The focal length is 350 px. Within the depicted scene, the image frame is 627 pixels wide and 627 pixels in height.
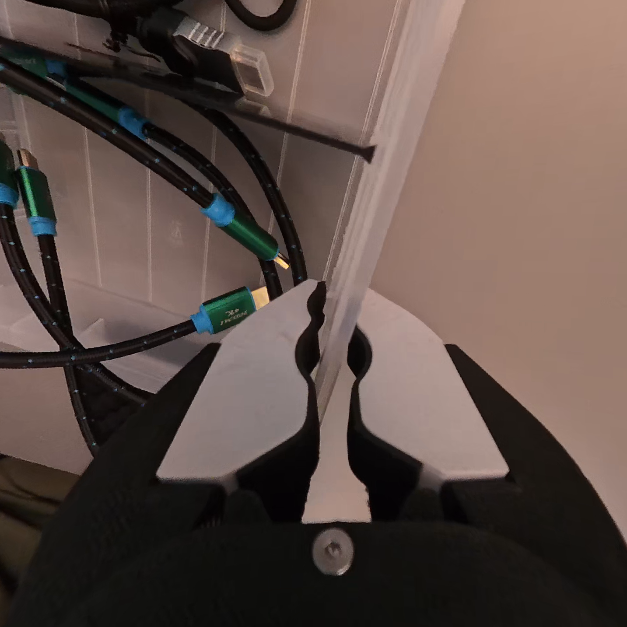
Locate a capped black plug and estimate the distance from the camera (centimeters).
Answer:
[214, 54], 14.4 centimeters

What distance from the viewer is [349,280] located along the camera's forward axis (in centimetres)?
10.3

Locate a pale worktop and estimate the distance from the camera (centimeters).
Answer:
(600,204), 14.5 centimeters

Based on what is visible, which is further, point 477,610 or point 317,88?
point 317,88

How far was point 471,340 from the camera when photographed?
0.192m

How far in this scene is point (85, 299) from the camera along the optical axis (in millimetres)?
250

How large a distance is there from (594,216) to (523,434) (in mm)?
134

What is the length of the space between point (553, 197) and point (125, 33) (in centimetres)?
19.7

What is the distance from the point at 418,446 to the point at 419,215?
0.127 m

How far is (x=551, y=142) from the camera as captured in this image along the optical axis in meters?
0.139

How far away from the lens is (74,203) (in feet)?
0.712

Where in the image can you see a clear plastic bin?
[396,77]

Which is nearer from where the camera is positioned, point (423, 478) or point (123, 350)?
point (423, 478)

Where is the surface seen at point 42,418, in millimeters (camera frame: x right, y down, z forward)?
(-234, 91, 329)

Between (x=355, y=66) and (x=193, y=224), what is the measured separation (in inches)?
4.50

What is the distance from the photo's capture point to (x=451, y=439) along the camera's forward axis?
0.069 m

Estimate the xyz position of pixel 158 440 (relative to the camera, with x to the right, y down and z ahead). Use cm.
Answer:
(-3.0, 2.5, 7.3)

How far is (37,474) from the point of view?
1.476 ft

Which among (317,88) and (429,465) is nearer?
(429,465)

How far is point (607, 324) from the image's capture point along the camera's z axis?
16.9 centimetres
